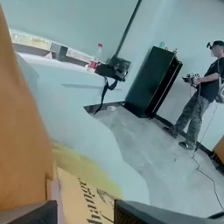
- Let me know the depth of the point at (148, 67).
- approx. 74.3 in
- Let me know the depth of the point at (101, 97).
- approx. 50.3 in
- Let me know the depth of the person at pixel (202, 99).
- approx. 66.6 in
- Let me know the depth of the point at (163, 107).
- approx. 97.0 in
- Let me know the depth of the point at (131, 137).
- approx. 48.9 in
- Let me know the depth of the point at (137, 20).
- approx. 60.4 in
